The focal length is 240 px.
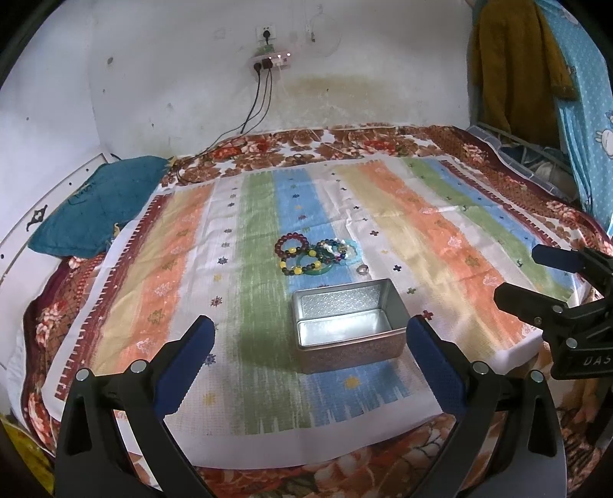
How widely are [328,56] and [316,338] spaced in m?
1.137

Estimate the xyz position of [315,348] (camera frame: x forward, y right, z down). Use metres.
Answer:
(0.248, 0.005, 0.106)

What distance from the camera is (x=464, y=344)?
273 millimetres

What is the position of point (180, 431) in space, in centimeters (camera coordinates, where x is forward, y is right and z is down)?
(20.1, -16.6, 22.8)

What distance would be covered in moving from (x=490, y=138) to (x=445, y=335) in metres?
1.268

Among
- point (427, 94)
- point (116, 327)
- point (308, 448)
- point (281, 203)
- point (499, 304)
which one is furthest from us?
point (427, 94)

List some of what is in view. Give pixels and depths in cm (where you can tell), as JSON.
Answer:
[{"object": "striped cloth", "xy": [402, 238], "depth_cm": 48.6}, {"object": "bracelets", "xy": [314, 255]}]

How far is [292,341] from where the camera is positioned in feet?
1.056

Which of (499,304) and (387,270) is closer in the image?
(499,304)

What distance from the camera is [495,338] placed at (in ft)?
0.882

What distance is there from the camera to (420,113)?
40.25 inches

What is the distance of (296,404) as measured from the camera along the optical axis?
243mm

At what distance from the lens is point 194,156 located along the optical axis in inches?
37.74

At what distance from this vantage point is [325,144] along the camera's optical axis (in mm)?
951

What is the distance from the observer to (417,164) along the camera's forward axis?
0.826 metres

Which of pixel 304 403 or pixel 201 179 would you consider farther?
pixel 201 179

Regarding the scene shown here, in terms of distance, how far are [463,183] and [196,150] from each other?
1190 millimetres

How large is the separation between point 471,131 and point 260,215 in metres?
1.305
